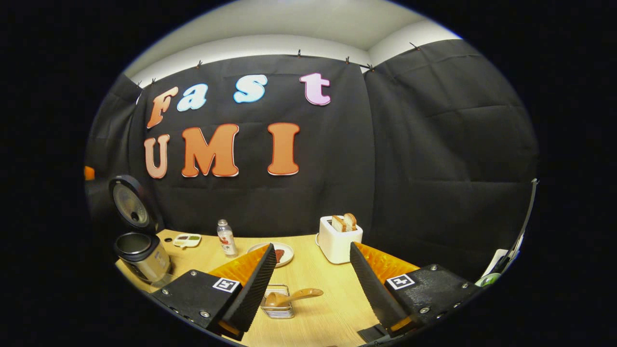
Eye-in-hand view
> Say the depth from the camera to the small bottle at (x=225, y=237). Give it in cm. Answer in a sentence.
In this image, the depth of the small bottle at (x=225, y=237) is roughly 49.8cm.
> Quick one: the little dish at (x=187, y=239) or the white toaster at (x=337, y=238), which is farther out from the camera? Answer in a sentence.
When the white toaster at (x=337, y=238) and the little dish at (x=187, y=239) are compared by camera distance, the farther is the little dish.
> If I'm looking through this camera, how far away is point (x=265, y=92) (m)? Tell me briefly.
The camera is separated from point (x=265, y=92) by 0.721m.
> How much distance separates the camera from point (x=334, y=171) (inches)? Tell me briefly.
Measured from the camera, point (x=334, y=171) is 33.0in away.
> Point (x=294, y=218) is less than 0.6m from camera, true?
No
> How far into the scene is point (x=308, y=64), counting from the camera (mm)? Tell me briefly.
The range from the camera to point (x=308, y=64) is 756mm.
